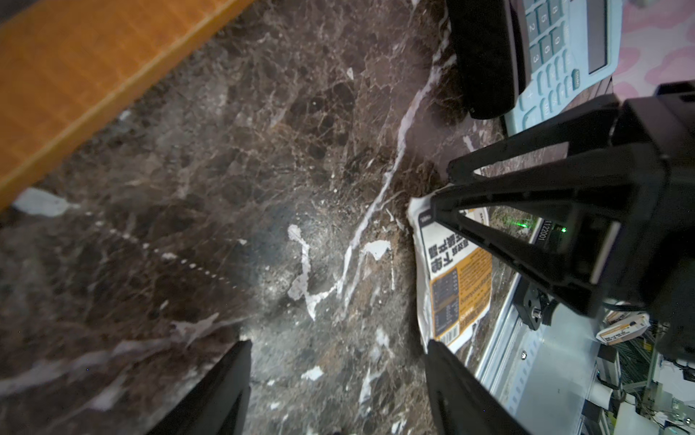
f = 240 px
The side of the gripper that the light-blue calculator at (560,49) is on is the right.
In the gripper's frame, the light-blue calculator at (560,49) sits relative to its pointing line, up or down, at 113 millimeters up.
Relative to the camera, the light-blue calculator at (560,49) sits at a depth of 205 millimeters.
